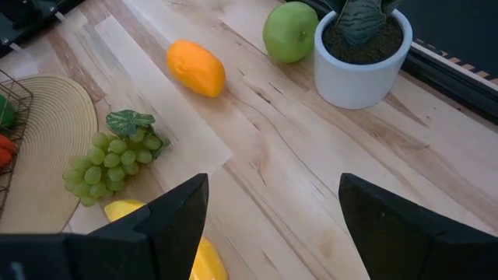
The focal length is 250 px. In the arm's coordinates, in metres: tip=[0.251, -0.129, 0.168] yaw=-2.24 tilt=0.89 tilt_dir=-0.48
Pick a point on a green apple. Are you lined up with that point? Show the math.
Green apple: pixel (289, 31)
Where the gripper would land if it went straight down: (301, 240)
Offset right in the picture: about 0.012 m (as if seen from straight overhead; perspective puts the point's pixel left of the landing spot)
Offset up in the picture: about 0.227 m
Picture right, in the arm's axes = (cos(yaw), sin(yaw)) = (cos(-2.24), sin(-2.24)) = (-0.620, -0.784)
Picture up, in the arm's axes = (-sin(yaw), cos(yaw)) = (0.784, -0.620)
Move = offset right * picture right + offset up * picture up = 0.012 * (-0.620, -0.784) + 0.227 * (0.784, -0.620) = (0.171, -0.150) m
Target = tip + move = (0.251, -0.129) + (0.171, -0.150) = (0.422, -0.279) m
Length of the move = sqrt(0.171^2 + (-0.150)^2) = 0.227 m
Lined up (within 0.02 m)? 0.227 >= 0.02, so no
